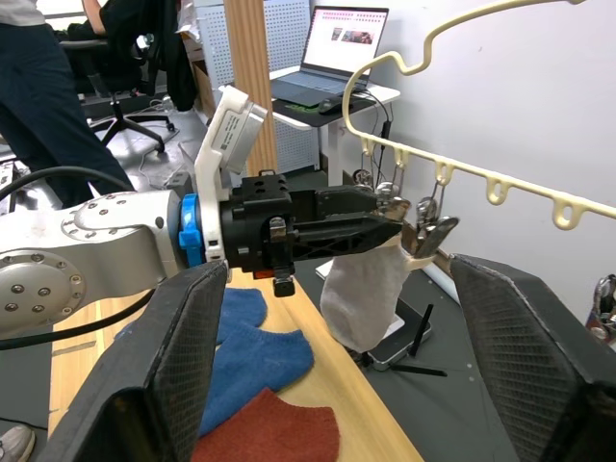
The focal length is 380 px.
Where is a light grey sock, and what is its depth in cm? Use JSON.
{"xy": [364, 281], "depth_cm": 30.8}
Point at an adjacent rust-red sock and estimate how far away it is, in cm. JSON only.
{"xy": [272, 430], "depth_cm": 34.6}
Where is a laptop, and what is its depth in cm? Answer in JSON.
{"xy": [345, 34], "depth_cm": 129.5}
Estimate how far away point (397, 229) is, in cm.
24.0
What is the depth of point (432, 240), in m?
0.258
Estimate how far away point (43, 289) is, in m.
0.202
